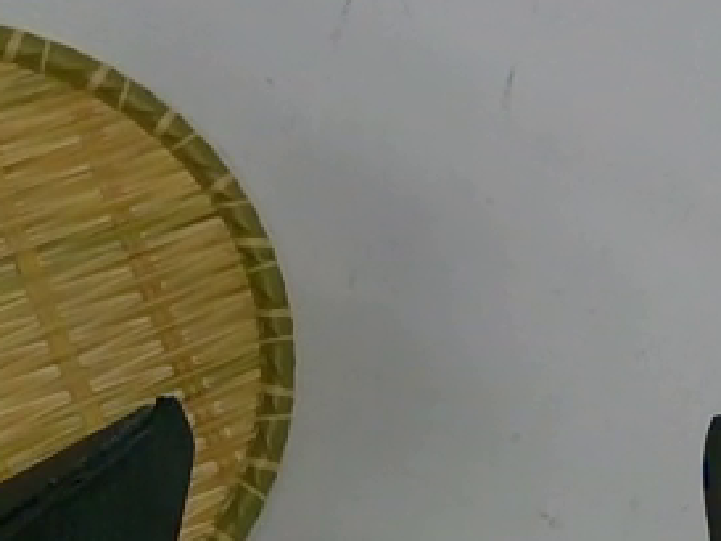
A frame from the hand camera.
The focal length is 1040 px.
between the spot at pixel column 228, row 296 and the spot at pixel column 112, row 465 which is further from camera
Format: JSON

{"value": "spot at pixel column 228, row 296"}

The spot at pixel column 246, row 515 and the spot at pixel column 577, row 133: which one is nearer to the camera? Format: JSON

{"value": "spot at pixel column 246, row 515"}

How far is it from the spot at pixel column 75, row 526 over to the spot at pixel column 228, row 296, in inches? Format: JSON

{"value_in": 7.5}

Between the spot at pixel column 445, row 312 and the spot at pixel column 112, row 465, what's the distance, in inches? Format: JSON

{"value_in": 9.1}

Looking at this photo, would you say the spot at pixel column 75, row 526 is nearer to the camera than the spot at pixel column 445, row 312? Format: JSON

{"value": true}

